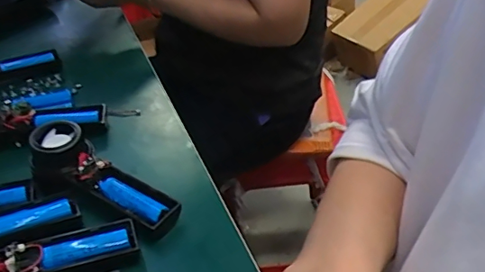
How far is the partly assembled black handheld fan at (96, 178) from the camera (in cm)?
45.7
